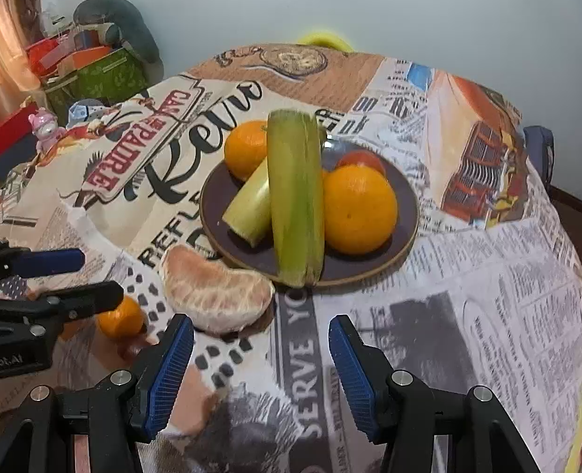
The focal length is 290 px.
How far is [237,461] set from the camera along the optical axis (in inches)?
4.82

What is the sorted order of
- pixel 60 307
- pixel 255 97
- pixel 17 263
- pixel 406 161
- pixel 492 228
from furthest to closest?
pixel 255 97 → pixel 406 161 → pixel 492 228 → pixel 17 263 → pixel 60 307

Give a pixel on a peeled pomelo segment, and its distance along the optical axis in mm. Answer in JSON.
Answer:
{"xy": [216, 290], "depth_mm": 175}

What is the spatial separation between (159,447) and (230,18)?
1506 mm

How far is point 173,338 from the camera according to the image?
89 mm

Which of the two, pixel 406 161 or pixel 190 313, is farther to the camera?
pixel 406 161

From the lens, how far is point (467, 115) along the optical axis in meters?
0.370

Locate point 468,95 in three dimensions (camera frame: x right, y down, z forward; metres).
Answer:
(0.324, -0.253, 0.405)

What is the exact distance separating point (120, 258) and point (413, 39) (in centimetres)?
133.3

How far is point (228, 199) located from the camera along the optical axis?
0.264 metres

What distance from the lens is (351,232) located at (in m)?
0.197

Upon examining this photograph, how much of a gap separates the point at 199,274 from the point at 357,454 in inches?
6.08

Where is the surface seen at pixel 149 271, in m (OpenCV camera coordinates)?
(-0.116, 0.028, 0.217)

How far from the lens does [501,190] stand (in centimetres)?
28.6

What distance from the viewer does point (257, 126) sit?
0.253 m

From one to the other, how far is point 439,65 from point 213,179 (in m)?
1.264

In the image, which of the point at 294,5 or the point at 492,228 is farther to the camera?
the point at 294,5

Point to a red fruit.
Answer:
(361, 160)

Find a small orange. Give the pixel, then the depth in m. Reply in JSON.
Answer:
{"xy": [121, 318], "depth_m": 0.162}

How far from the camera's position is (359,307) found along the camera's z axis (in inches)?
7.83

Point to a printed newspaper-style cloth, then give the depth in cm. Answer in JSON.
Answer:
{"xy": [479, 297], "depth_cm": 19.8}

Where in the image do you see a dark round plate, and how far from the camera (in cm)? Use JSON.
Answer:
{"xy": [401, 241], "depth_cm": 21.6}
